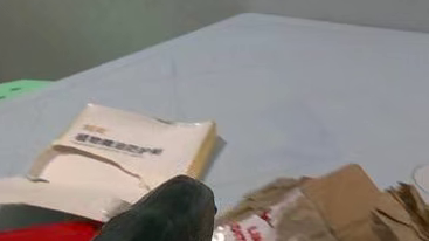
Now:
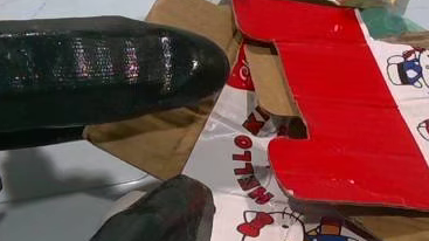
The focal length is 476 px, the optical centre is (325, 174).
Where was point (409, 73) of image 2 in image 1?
out of view
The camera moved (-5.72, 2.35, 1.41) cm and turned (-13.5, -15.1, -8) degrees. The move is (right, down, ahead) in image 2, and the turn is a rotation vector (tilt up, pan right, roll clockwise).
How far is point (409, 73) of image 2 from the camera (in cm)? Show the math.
In image 1: out of view, so can't triangulate
Estimated depth ≈ 20.2 cm
